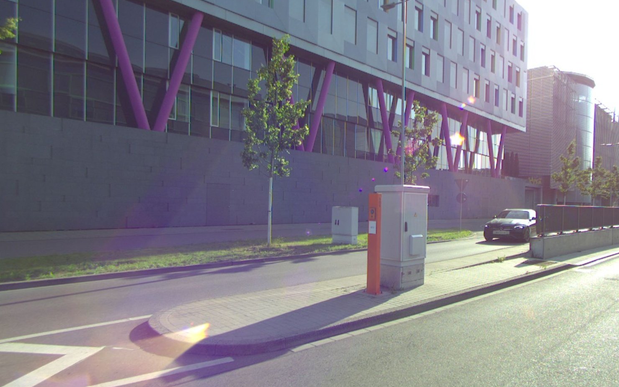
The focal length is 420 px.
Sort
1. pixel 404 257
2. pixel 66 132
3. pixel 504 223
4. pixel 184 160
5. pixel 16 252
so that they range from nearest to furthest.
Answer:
pixel 404 257 → pixel 16 252 → pixel 504 223 → pixel 66 132 → pixel 184 160

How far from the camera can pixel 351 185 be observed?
106 feet

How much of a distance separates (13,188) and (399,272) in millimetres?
17852

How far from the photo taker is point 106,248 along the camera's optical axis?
13630 millimetres

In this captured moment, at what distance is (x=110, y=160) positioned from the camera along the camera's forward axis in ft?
67.9

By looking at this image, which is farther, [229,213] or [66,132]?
[229,213]

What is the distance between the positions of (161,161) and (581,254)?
19480 millimetres

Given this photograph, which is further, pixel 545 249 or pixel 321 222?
pixel 321 222

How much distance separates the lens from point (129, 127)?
70.0 feet

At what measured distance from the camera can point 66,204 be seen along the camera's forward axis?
1944 cm

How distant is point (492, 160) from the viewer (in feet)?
166

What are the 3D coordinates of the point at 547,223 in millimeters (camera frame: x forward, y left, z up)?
(13307, -7840, -954)

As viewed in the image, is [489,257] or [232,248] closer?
[489,257]

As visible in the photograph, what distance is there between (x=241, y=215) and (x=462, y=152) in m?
32.8

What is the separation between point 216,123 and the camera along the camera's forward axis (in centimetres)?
3054

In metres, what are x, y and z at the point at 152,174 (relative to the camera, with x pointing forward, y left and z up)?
(22.08, 8.12, 0.94)

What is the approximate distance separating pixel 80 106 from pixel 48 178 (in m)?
3.90

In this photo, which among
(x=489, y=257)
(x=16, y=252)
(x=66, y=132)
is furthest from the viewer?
(x=66, y=132)

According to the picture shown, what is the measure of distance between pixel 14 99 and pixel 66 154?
3019mm

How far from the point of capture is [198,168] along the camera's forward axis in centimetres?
2379

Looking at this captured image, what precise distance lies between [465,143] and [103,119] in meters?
39.7

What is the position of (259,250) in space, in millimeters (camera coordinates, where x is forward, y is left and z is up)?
(13432, 1598, -1769)

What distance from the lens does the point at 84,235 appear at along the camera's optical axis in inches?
663
